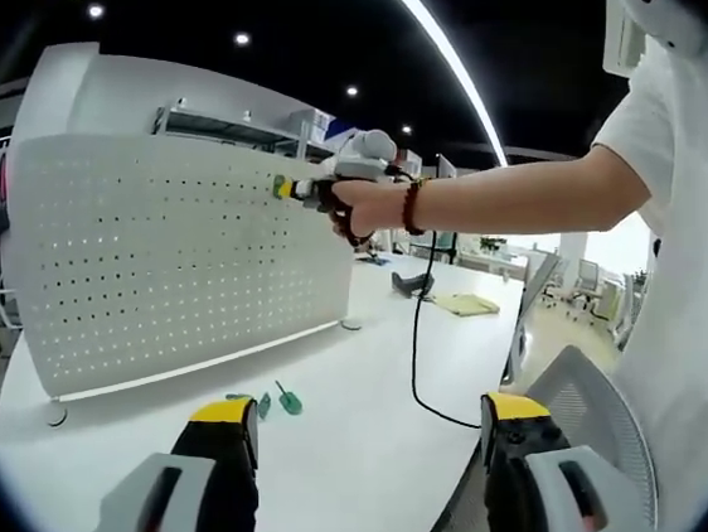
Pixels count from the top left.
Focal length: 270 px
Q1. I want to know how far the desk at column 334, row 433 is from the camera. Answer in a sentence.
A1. Looking through the camera, the desk at column 334, row 433 is about 30.4 cm away.

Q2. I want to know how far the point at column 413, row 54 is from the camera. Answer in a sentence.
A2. Looking through the camera, the point at column 413, row 54 is about 222.8 cm away.

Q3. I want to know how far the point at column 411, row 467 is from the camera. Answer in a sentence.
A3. Looking through the camera, the point at column 411, row 467 is about 25.0 cm away.

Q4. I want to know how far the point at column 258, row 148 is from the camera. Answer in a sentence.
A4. Looking through the camera, the point at column 258, row 148 is about 287.3 cm away.

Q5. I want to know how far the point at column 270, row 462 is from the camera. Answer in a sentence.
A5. Looking through the camera, the point at column 270, row 462 is about 23.7 cm away.

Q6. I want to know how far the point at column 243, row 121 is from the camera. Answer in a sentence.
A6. Looking through the camera, the point at column 243, row 121 is about 207.4 cm away.

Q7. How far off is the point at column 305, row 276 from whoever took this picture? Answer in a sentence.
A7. The photo places the point at column 305, row 276 at a depth of 56.0 cm.

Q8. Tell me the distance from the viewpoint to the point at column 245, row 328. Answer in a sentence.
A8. The distance between the lens and the point at column 245, row 328 is 45.8 cm.

